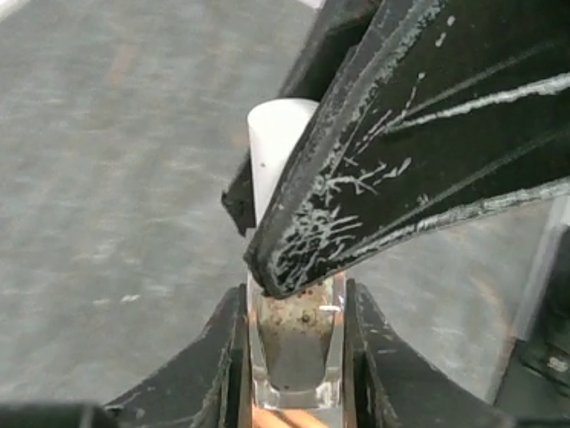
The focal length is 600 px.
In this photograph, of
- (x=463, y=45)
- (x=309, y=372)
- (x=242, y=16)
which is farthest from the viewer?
(x=242, y=16)

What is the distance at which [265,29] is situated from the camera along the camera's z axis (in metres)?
0.814

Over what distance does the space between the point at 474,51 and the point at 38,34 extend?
0.746 metres

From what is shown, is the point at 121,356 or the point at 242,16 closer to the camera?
the point at 121,356

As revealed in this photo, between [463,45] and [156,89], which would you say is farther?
[156,89]

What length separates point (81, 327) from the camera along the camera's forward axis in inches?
21.90

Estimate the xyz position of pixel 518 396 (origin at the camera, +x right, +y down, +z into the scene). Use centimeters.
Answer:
(23.5, 18.3, 58.7)

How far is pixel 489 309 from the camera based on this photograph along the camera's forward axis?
63.9 centimetres

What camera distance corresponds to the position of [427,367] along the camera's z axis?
9.9 centimetres

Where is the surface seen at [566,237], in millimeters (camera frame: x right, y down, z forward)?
(333, 28, 694)

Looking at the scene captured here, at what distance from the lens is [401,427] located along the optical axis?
73 mm

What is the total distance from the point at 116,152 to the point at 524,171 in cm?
59.9

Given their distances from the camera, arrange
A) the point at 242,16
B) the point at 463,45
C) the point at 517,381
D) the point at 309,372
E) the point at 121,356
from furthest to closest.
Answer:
the point at 242,16, the point at 517,381, the point at 121,356, the point at 309,372, the point at 463,45

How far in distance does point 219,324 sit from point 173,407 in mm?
40

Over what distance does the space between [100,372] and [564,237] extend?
0.533 meters

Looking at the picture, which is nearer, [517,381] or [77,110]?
[517,381]

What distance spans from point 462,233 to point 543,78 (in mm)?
602

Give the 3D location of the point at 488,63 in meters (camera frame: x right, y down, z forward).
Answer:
(0.035, -0.026, 0.102)

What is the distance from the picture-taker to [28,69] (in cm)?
70.8

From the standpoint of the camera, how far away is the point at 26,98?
686 mm

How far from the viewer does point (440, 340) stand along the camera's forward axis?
61.0 centimetres

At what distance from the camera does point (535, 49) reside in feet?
0.340

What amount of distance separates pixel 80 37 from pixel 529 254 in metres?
0.602
